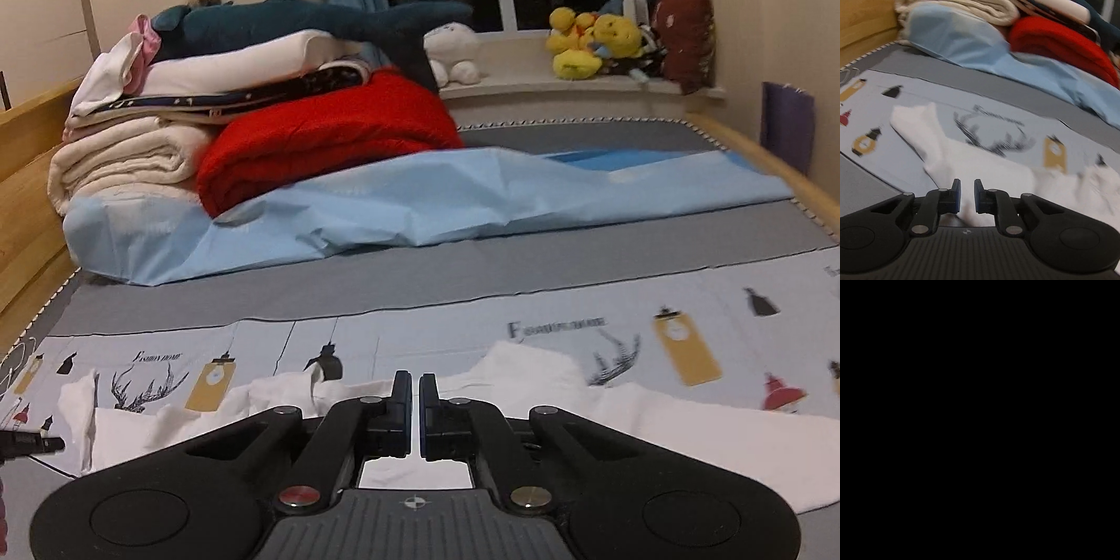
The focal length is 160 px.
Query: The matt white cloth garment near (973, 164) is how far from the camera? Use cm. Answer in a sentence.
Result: The matt white cloth garment near (973, 164) lies at roughly 28.4 centimetres from the camera.
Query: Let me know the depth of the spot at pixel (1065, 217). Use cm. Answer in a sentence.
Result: From the viewpoint of this photo, the spot at pixel (1065, 217) is 6.4 centimetres away.
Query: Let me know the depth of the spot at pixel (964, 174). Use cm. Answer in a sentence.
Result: Relative to the camera, the spot at pixel (964, 174) sits at a depth of 26.6 centimetres.
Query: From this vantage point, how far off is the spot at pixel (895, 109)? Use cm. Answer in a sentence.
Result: The spot at pixel (895, 109) appears at a camera distance of 34.4 centimetres.
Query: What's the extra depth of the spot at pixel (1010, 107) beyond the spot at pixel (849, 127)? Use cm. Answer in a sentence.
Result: The camera's distance to the spot at pixel (1010, 107) is greater than its distance to the spot at pixel (849, 127) by 13.7 centimetres.
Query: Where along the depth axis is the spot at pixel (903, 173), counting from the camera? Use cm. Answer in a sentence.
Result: The spot at pixel (903, 173) sits 24.6 centimetres from the camera.
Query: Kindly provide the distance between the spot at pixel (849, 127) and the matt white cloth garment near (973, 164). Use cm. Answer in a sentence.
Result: A string stretched from the spot at pixel (849, 127) to the matt white cloth garment near (973, 164) would measure 30.2 centimetres.
